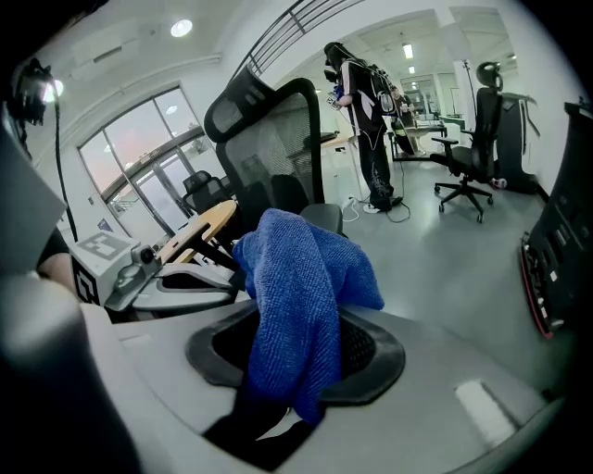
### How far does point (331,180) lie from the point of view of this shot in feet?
8.3 feet

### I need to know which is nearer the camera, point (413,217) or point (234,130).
Point (234,130)

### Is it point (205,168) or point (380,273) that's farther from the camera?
Point (205,168)

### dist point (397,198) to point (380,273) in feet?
3.1 feet

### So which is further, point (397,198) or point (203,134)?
Point (203,134)

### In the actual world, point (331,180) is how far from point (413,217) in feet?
5.6 feet

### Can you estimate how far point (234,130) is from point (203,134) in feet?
15.1 feet

